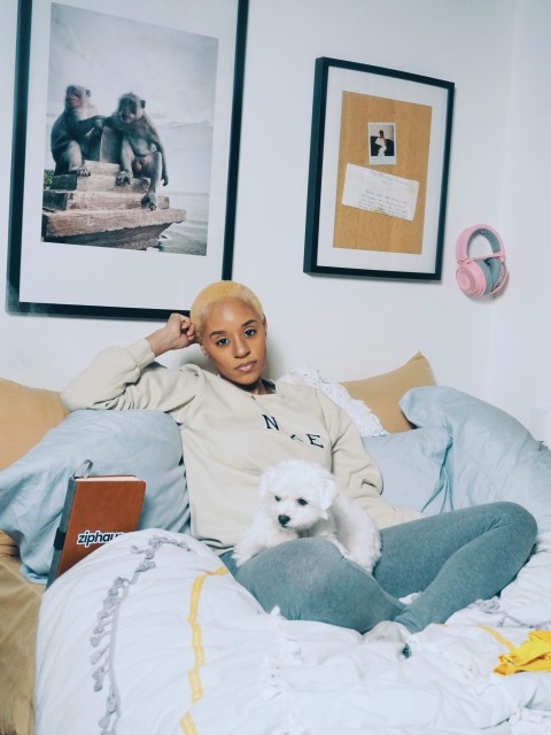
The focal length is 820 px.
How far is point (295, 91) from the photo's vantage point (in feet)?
8.00

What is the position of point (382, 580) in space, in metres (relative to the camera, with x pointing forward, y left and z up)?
(1.81, -0.24, -0.47)

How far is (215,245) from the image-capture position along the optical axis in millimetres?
2326

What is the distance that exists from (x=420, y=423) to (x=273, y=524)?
779mm

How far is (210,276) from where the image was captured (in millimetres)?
2326

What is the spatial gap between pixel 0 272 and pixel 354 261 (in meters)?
1.08

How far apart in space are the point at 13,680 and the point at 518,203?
85.2 inches

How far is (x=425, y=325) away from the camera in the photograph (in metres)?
2.80

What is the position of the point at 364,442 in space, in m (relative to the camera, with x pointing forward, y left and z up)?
(2.25, -0.24, -0.21)

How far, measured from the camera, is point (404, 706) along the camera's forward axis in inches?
43.9

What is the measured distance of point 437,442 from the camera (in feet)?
7.45

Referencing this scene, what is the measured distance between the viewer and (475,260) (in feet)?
9.23

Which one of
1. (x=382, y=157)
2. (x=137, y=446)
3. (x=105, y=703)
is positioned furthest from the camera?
(x=382, y=157)

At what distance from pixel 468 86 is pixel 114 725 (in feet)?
7.67

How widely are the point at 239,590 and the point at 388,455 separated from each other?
2.70ft

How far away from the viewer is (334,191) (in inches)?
99.2

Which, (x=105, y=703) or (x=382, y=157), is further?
(x=382, y=157)

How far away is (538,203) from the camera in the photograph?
2758 mm

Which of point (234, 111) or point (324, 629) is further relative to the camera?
point (234, 111)

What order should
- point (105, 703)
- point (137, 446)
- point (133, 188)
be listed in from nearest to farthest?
point (105, 703) → point (137, 446) → point (133, 188)

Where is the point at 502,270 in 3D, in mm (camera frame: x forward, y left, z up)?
(2834, -783, 335)

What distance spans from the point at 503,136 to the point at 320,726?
2347 millimetres
